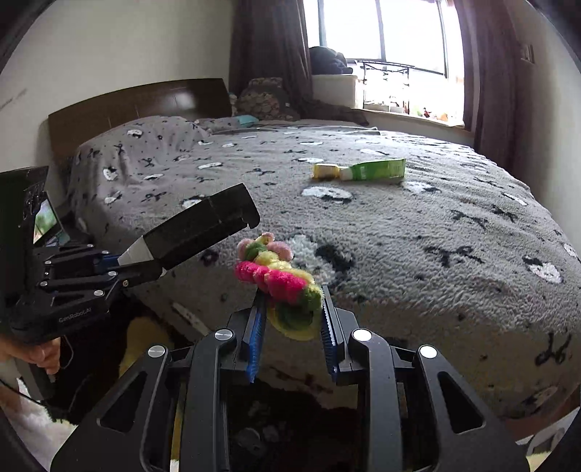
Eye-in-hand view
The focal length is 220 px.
How far away from the viewer does point (x=368, y=84) sit (cm)? Number only.
158.5
How far is point (x=415, y=132) from me, looking through this camera (cm)? Number only.
140.3
The dark wooden headboard at pixel (x=138, y=105) is how far from the camera (cm)? Number only.
96.6
Which has the lower depth value, point (x=336, y=75) or point (x=371, y=276)?
point (x=371, y=276)
What distance is point (x=289, y=304) from the camera at (cm)? Number only.
9.8
Judging by depth only, is point (x=242, y=112) nearer to the viewer than point (x=214, y=268)?
No
